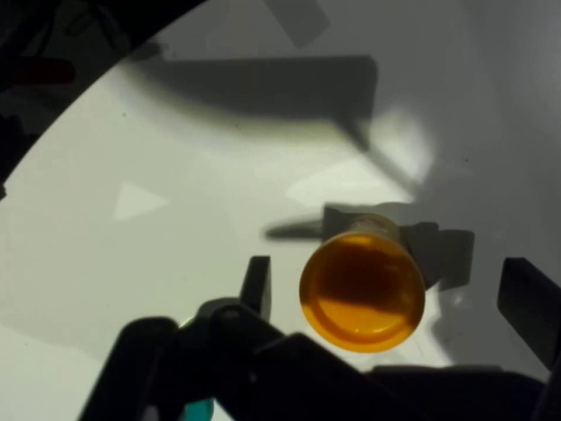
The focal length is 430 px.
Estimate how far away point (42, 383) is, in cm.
31.0
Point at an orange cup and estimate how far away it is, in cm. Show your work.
Location: (363, 279)
Opposite edges: (333, 237), (390, 347)
Size in pixels = √((390 − 333)² + (347 − 237)²) = 124 px
Real size ≈ 5.1 cm
Distance from the camera = focal length × real size / size in pixels = 430 × 5.1 / 124 = 17.7 cm
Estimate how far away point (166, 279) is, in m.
0.259
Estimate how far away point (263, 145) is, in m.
0.221
